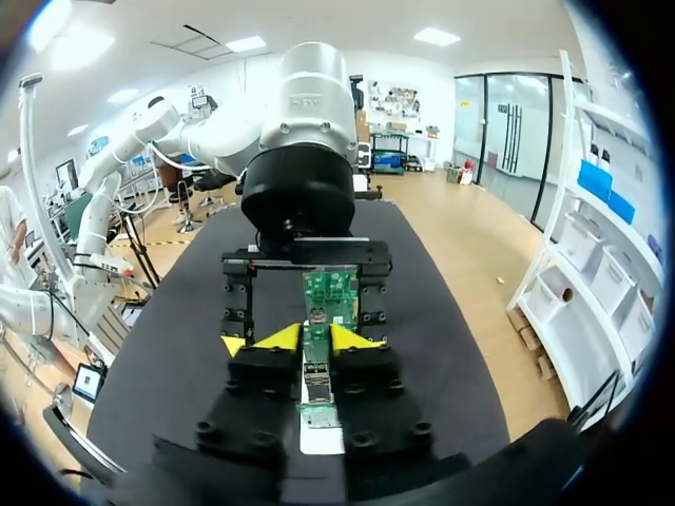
Prompt: the depth at point x=495, y=281? Tell me briefly.
Response: Roughly 1.35 m.

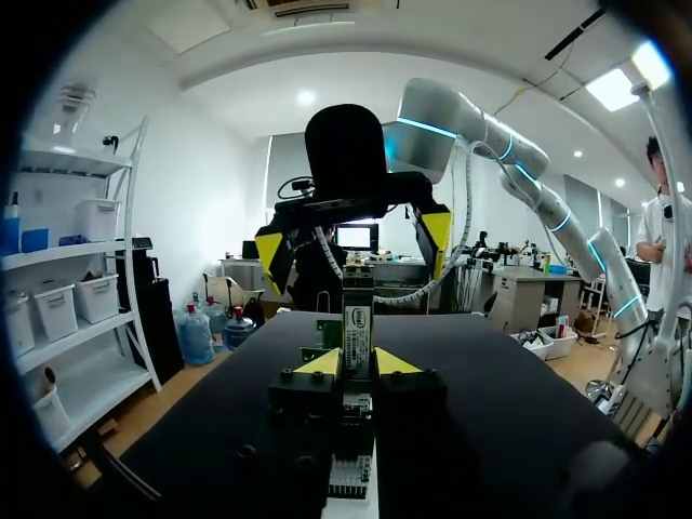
Prompt: the depth at point x=356, y=240? Tell me briefly.
Response: Roughly 2.89 m.

